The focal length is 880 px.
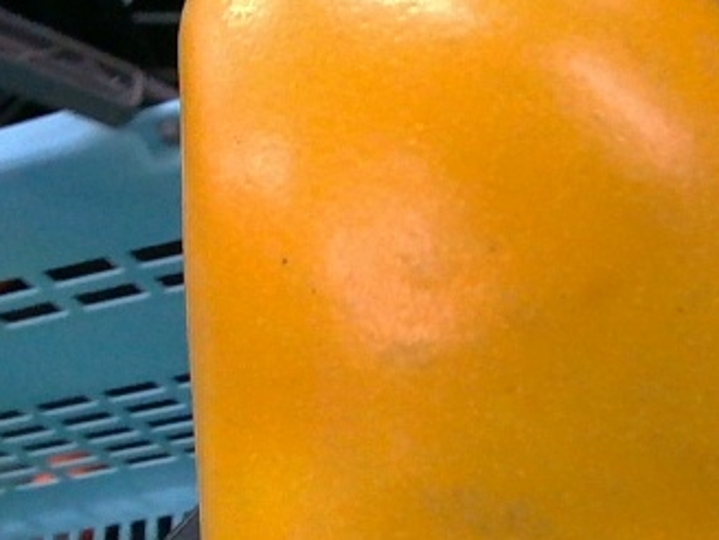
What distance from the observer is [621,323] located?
62mm

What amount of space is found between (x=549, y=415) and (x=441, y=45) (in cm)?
2.9

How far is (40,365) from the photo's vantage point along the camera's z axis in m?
0.337

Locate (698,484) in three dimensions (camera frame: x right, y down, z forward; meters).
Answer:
(0.025, 0.016, 0.061)

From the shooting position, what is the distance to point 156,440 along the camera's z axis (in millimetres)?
392

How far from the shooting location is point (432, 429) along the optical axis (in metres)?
0.062

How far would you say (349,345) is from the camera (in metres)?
0.064

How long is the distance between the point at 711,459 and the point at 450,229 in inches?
1.00

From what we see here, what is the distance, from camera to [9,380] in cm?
34.4

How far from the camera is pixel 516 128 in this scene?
0.212 ft

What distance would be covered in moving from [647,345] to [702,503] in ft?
0.040

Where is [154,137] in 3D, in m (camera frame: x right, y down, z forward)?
(-0.056, -0.037, 0.252)

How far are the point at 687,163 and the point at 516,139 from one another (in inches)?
0.52

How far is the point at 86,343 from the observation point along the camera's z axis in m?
0.327

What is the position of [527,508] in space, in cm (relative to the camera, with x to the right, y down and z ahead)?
(1.2, 1.7, 6.0)

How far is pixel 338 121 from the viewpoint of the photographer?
67 millimetres
